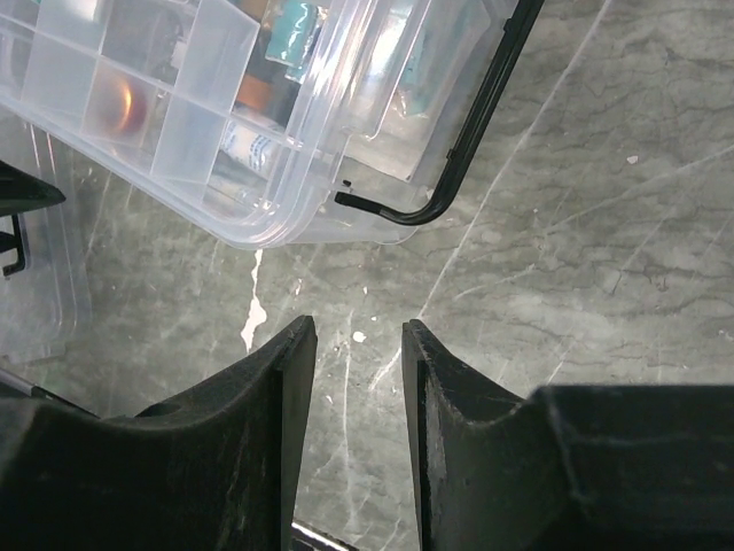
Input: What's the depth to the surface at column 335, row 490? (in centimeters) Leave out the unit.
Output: 28.7
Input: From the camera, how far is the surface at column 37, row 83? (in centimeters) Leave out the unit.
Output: 20.3
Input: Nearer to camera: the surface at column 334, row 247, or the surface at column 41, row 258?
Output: surface at column 334, row 247
